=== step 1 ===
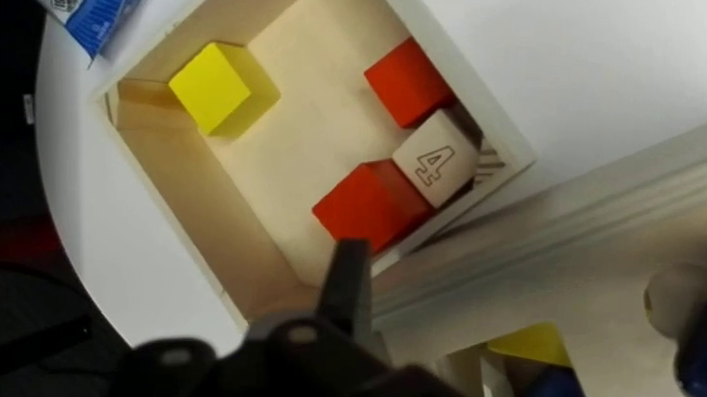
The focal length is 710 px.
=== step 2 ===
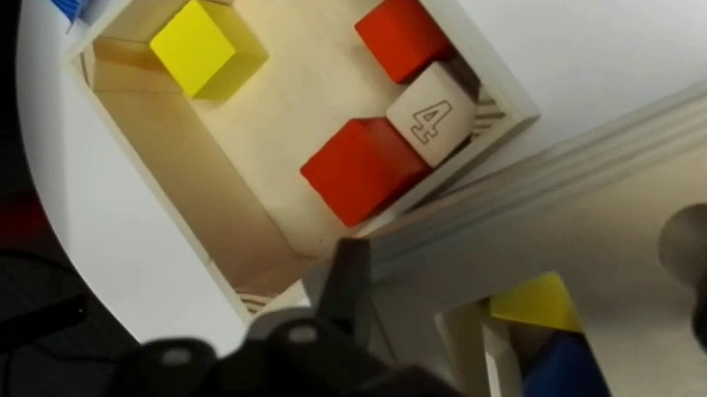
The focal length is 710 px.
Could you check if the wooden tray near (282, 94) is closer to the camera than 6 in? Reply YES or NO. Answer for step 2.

NO

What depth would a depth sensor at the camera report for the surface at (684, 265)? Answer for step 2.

The camera is 6.0 in from the surface at (684, 265).

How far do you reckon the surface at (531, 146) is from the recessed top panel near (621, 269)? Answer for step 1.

Best guess: 5.6 in.

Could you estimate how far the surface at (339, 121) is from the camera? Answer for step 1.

Close to 13.1 in.

